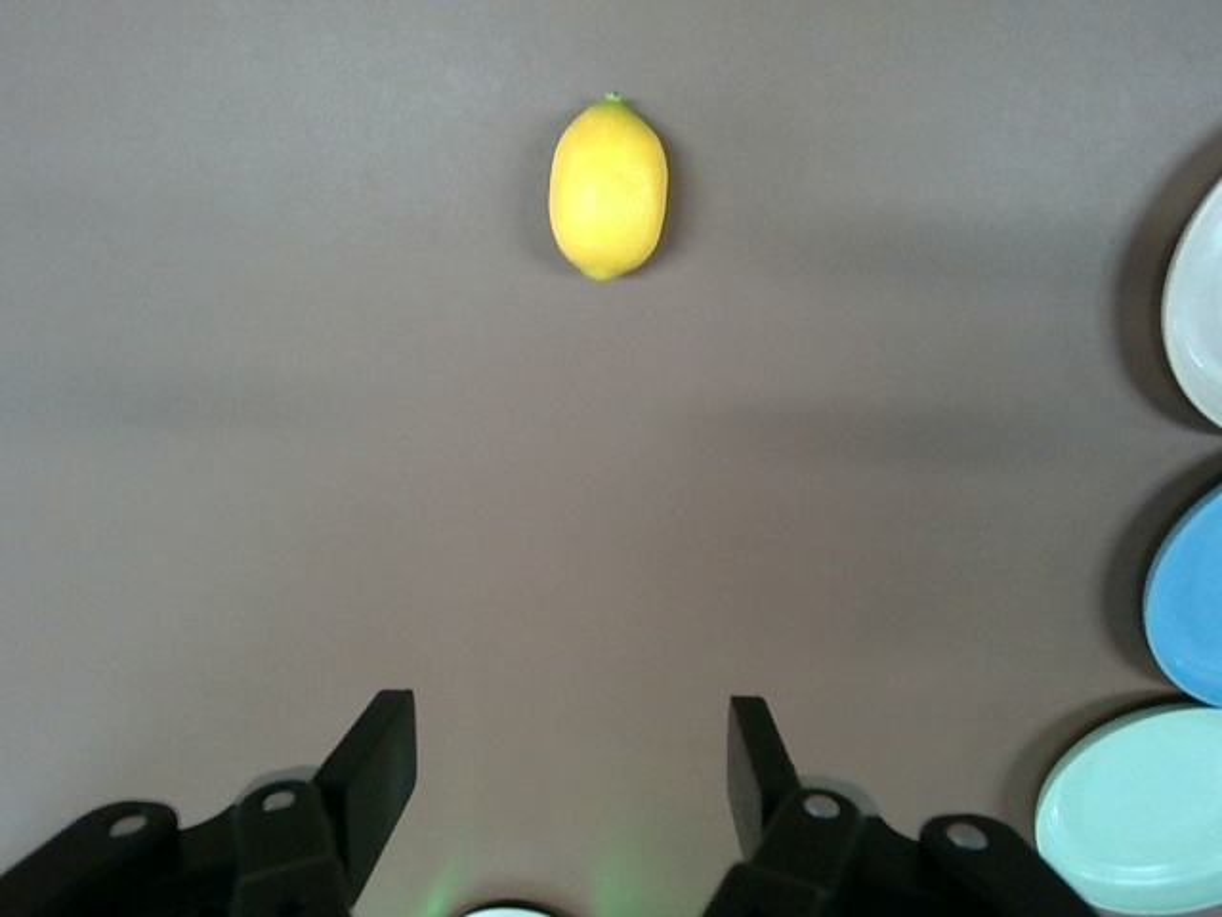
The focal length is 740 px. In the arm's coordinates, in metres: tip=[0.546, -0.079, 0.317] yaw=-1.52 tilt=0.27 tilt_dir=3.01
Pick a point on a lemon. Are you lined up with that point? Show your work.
Lemon: at (608, 163)
Spot straight below the gripper: (624, 391)
Error right in the picture ≈ -0.004 m
Error up in the picture ≈ 0.131 m
Picture right, in the arm's axes = (cos(yaw), sin(yaw)) = (cos(-1.52), sin(-1.52)) = (0.051, -0.999)
Picture up, in the arm's axes = (-sin(yaw), cos(yaw)) = (0.999, 0.051)
Move = error right * picture right + error up * picture up = -0.004 * (0.051, -0.999) + 0.131 * (0.999, 0.051) = (0.131, 0.011) m
Goal = tip + move = (0.546, -0.079) + (0.131, 0.011) = (0.677, -0.068) m
Length of the move = sqrt(0.131^2 + 0.011^2) = 0.131 m
Lined up (within 0.02 m)? 0.131 >= 0.02, so no
